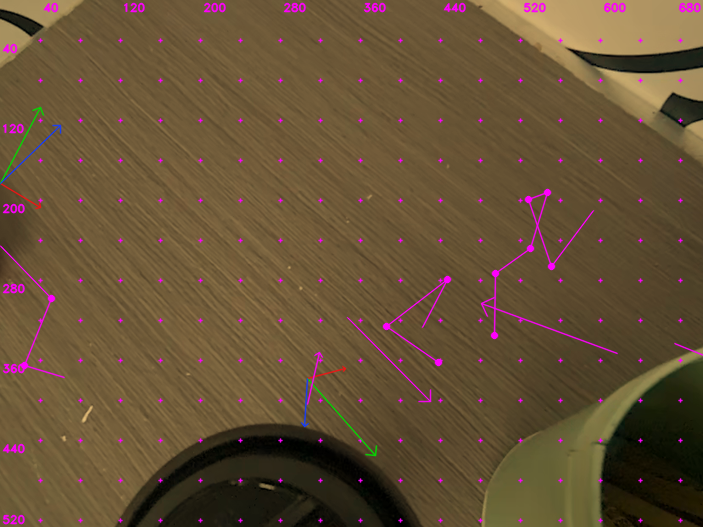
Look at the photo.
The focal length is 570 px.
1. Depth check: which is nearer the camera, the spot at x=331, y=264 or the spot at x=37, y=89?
the spot at x=331, y=264
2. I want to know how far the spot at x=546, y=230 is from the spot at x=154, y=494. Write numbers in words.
twenty-nine centimetres
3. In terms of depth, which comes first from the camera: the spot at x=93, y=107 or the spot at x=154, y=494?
the spot at x=154, y=494
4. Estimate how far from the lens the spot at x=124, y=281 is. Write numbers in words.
thirty-five centimetres
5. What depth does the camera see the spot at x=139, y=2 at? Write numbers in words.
forty-five centimetres
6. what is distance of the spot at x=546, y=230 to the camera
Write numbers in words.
thirty-six centimetres
